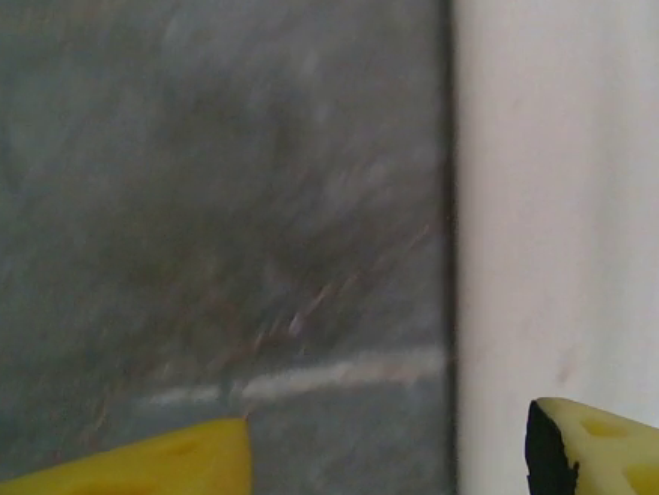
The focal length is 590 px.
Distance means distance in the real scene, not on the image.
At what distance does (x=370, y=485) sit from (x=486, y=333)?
0.150ft

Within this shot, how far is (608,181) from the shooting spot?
0.136 metres

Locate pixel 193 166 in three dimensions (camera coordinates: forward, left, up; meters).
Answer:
(0.122, 0.027, 0.017)

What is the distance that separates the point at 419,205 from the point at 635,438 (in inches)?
2.73

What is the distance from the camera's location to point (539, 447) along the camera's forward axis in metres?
0.085

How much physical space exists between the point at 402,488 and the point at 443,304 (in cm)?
4.7

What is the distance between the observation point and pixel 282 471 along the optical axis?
0.459ft

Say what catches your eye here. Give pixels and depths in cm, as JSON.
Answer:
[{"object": "shirt", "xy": [658, 151], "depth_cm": 13.6}]

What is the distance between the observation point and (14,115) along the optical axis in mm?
114

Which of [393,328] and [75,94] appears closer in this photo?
[75,94]

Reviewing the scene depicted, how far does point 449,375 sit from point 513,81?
0.230 feet

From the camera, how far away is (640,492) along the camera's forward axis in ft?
0.229

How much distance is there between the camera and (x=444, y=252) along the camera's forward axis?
5.30 inches

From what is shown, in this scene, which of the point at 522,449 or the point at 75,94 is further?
the point at 522,449

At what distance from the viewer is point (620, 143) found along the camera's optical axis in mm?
135

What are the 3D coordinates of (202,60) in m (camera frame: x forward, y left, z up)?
(0.118, 0.025, 0.037)

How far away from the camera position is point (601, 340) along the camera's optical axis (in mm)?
146
